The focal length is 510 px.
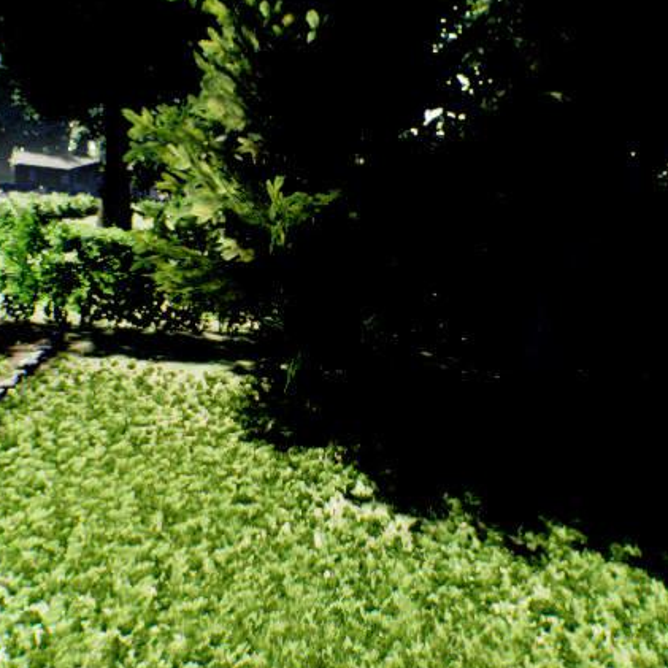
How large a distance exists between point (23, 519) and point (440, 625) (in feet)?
9.93

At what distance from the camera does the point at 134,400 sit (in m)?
6.20

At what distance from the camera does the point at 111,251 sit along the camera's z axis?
26.7ft

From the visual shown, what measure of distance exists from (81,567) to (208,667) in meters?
1.13

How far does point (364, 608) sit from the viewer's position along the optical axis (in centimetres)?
355

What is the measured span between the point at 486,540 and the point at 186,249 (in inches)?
185

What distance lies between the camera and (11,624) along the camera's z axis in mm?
3098

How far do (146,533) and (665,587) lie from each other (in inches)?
152

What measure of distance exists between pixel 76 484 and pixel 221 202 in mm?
2980

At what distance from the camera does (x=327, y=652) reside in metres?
3.14

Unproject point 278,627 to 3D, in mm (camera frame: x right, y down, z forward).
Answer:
(-332, 1719, 3298)

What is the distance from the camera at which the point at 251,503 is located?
454cm

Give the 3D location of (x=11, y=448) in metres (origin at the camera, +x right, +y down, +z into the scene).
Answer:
(-3.04, 1.04, 4.99)

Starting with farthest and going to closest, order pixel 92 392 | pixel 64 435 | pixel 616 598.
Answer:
pixel 92 392 → pixel 64 435 → pixel 616 598

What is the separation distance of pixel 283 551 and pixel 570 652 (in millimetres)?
1931

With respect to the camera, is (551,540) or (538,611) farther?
(551,540)

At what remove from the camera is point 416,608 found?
3.55 m

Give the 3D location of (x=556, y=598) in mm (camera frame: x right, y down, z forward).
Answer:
(1536, 1794, 3786)

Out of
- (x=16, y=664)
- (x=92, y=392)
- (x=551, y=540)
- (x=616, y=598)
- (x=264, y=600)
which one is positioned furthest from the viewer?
(x=92, y=392)

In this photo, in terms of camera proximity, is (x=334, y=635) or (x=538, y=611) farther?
(x=538, y=611)

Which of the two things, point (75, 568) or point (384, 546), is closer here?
point (75, 568)

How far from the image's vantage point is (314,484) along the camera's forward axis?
4845 millimetres

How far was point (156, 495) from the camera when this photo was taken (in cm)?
443
